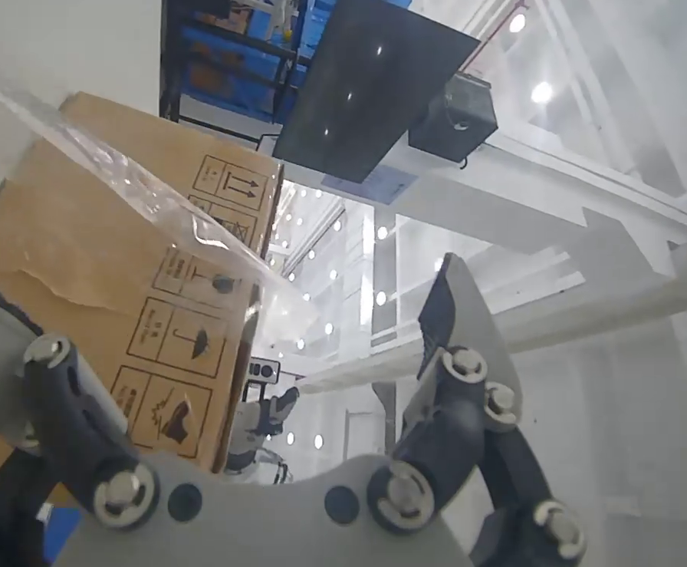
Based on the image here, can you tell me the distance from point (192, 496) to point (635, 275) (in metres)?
5.260

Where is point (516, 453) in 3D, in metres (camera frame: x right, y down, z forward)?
(0.035, 0.035, 0.085)

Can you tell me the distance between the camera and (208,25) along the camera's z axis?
2.065 metres

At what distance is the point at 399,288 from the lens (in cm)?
600.3

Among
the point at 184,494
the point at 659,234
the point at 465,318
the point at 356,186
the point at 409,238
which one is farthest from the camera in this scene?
the point at 409,238

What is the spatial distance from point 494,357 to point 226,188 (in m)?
0.175

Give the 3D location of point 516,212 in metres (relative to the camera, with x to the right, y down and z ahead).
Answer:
(1.735, -0.732, 4.042)

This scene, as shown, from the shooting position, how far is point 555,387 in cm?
502.0

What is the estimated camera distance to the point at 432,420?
8.3cm

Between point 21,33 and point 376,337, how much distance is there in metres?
6.010

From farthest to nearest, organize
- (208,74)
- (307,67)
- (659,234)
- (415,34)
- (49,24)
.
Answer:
(659,234)
(208,74)
(307,67)
(415,34)
(49,24)

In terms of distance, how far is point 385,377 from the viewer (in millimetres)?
6013

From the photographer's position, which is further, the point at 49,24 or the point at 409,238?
the point at 409,238

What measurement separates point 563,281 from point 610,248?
0.569 meters

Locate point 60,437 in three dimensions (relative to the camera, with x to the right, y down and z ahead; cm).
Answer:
(-5.4, 3.0, 6.3)

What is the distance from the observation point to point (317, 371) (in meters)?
6.460

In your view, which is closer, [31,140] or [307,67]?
[31,140]

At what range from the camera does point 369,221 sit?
5.698 meters

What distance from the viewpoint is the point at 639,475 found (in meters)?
4.428

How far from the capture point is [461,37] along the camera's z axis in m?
1.944

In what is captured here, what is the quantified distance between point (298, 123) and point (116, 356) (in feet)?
8.690

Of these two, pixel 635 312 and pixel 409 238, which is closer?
pixel 635 312

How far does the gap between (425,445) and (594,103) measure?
5397 mm
